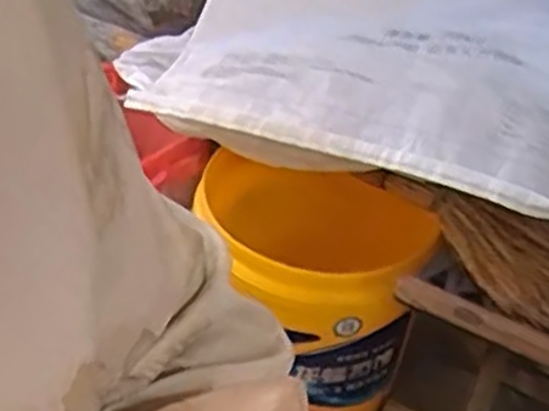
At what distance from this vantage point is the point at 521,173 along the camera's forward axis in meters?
0.68

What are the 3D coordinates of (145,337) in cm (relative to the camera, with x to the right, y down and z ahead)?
(-4.1, 4.2, 28.2)

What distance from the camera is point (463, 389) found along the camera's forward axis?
103.9 cm

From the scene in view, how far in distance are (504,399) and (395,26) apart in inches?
17.38

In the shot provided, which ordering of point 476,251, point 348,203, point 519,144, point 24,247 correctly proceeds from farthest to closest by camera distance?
point 348,203
point 476,251
point 519,144
point 24,247

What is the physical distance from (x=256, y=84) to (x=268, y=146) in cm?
6.4

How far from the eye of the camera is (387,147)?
0.72 m

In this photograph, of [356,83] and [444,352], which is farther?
[444,352]

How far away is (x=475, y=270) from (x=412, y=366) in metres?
0.33

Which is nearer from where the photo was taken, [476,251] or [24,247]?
[24,247]

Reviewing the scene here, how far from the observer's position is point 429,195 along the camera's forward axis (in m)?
0.83

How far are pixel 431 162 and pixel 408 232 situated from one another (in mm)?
277

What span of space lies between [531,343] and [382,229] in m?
0.31

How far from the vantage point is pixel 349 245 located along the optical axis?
101.8 centimetres

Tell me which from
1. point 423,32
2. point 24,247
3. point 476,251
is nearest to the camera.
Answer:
point 24,247

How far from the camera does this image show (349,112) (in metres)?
0.76

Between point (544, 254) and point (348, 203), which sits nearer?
point (544, 254)

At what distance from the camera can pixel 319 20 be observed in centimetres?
91.9

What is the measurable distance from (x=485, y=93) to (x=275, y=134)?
0.19 metres

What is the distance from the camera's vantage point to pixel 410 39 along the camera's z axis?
2.806 ft

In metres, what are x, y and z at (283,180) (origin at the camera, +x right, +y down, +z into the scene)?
(0.010, -0.030, 1.031)

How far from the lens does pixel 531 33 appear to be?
32.60 inches

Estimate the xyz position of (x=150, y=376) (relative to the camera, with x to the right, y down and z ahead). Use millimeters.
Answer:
(-43, 59, 304)
